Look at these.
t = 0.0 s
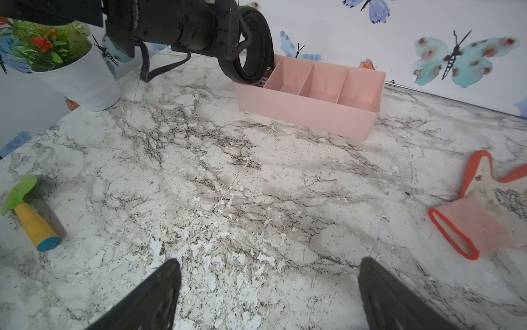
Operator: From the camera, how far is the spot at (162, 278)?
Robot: Close to 81mm.
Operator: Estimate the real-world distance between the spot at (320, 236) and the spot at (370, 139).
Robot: roughly 211mm
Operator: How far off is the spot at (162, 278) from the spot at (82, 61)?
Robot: My estimate is 530mm.
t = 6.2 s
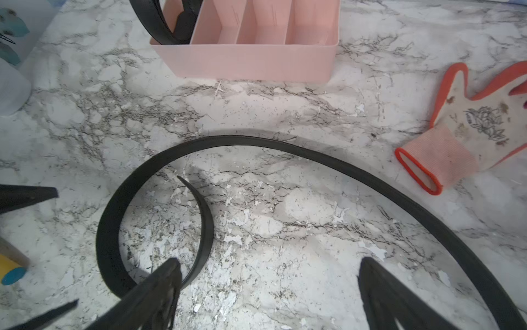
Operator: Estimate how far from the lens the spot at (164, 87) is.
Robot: The spot at (164, 87) sits about 353mm away.
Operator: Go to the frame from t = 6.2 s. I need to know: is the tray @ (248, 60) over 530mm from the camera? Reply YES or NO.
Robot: NO
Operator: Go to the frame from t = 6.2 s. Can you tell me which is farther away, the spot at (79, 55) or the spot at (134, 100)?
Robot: Farther: the spot at (79, 55)
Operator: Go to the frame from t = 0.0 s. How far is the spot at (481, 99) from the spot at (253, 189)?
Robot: Approximately 520mm.
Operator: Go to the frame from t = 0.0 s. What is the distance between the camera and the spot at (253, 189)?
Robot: About 328mm from the camera.
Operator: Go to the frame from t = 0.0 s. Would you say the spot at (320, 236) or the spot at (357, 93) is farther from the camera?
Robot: The spot at (357, 93) is the farther one.
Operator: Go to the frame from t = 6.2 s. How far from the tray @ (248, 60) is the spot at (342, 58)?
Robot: Just about 160mm.
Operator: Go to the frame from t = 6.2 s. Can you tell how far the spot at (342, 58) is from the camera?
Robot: 312mm.
